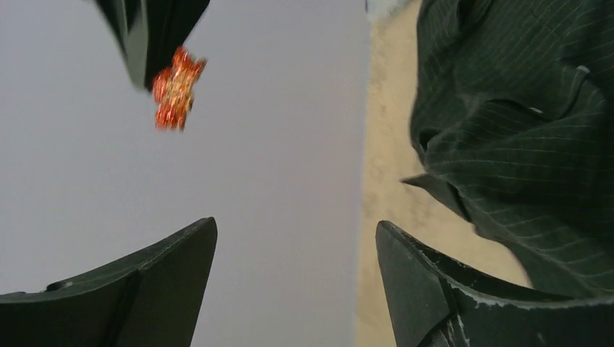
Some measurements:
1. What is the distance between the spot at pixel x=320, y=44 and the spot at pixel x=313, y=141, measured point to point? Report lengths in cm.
21.8 centimetres
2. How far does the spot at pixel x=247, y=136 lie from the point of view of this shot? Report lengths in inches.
24.7 inches
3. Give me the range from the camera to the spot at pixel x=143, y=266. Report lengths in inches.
3.4 inches
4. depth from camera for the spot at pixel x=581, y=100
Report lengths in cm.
27.7 centimetres
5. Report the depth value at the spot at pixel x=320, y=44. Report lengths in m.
0.691 metres
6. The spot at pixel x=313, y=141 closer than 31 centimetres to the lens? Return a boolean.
False
